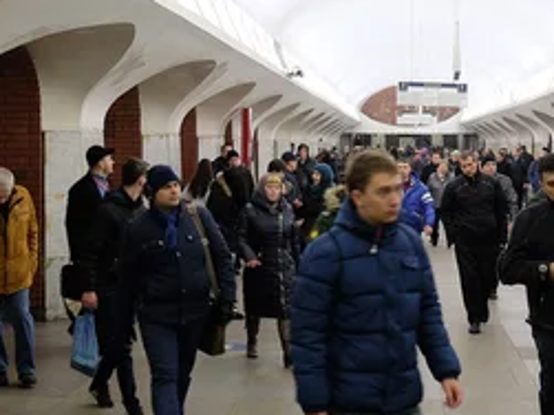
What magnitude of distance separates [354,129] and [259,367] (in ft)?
174

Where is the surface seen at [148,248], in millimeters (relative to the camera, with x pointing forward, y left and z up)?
(5571, 664, -212)

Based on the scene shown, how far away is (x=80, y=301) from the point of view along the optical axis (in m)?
6.54

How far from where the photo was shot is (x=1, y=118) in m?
10.4

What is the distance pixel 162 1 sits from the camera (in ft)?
31.8

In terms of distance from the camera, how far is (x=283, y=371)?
8033mm

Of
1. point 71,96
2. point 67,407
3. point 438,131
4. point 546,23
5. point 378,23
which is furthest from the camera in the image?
point 438,131

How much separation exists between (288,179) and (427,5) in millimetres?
17803

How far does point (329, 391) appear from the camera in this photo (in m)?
3.51

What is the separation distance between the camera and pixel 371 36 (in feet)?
117

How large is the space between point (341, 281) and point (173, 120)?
11732 millimetres

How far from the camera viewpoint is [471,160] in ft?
32.0

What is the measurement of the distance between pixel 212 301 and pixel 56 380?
2.32 m

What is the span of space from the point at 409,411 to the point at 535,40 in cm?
2753

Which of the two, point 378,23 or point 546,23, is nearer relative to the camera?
point 546,23

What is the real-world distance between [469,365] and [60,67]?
191 inches

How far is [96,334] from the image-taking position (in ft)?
24.3

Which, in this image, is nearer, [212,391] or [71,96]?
[212,391]

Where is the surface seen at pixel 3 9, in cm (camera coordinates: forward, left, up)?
(713, 182, 132)

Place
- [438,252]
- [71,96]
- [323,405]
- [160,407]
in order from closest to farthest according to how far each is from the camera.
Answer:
[323,405], [160,407], [71,96], [438,252]

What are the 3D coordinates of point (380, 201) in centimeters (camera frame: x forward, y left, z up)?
(346, -34, 2)

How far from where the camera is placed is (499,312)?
10939mm
